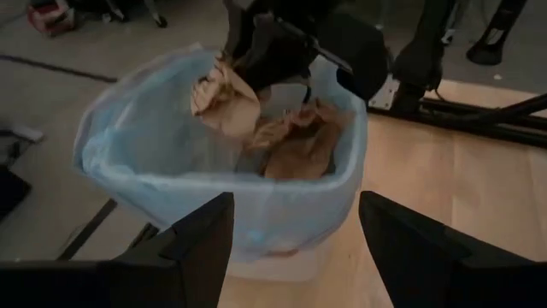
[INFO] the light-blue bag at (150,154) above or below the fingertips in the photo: Above.
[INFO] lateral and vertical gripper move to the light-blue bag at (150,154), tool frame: 14.0 cm to the left; 4.0 cm down.
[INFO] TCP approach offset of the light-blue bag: 17.2 cm.
